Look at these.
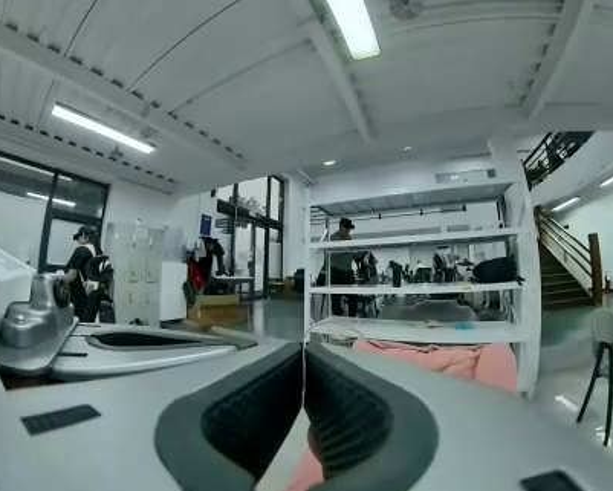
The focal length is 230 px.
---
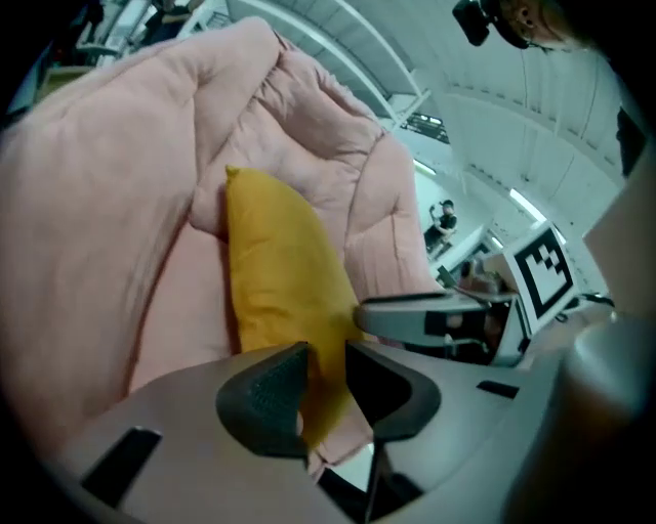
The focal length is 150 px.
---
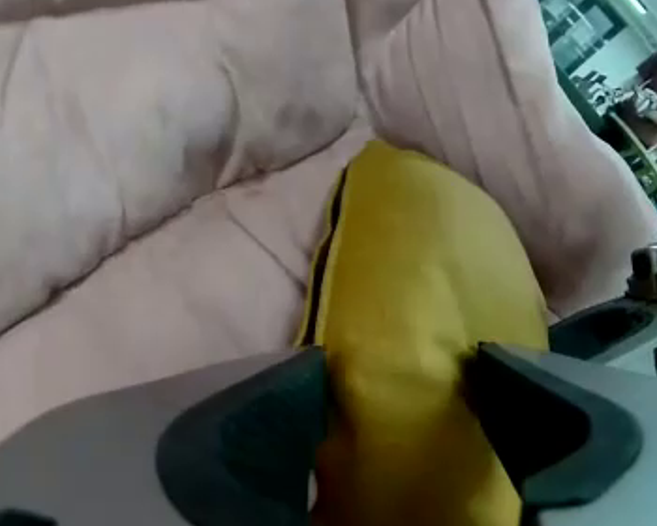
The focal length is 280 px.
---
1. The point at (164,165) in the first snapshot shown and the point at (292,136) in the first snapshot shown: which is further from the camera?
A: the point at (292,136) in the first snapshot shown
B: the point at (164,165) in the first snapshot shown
B
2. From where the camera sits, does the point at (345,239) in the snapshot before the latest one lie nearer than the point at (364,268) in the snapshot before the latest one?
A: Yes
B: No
B
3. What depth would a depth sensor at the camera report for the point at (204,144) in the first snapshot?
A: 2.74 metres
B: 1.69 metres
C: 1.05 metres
A
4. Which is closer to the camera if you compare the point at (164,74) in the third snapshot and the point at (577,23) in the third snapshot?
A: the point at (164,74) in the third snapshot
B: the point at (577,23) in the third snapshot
A
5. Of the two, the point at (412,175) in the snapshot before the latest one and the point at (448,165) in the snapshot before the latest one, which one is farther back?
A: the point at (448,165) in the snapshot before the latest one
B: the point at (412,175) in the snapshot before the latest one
A
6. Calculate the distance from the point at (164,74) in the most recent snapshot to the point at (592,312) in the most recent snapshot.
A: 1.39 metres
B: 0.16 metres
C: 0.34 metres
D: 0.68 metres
C
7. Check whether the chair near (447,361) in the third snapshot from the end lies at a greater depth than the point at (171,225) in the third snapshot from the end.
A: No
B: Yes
A
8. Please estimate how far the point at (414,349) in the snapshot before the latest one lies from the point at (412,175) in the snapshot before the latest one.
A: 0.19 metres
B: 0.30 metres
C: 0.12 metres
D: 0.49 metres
D
